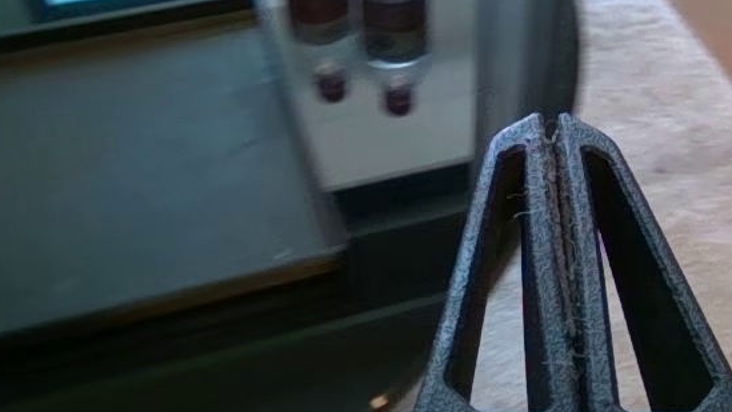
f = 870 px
foreground pick, the spot at (232, 259) vs the spot at (674, 26) ... spot at (232, 259)
straight-line distance the spot at (606, 74) to the spot at (174, 154) (inches) ... 34.2
dist the spot at (232, 259) to the spot at (12, 324) (inches) ... 3.9
